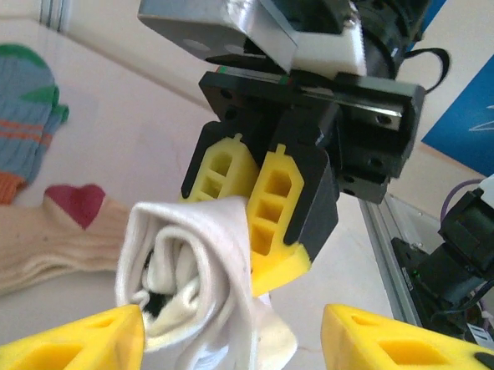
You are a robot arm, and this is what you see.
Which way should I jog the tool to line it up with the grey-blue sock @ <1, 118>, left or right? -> Left
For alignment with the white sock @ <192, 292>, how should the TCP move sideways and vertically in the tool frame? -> Left: 11 millimeters, up: 7 millimeters
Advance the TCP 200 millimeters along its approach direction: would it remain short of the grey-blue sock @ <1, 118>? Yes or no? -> Yes
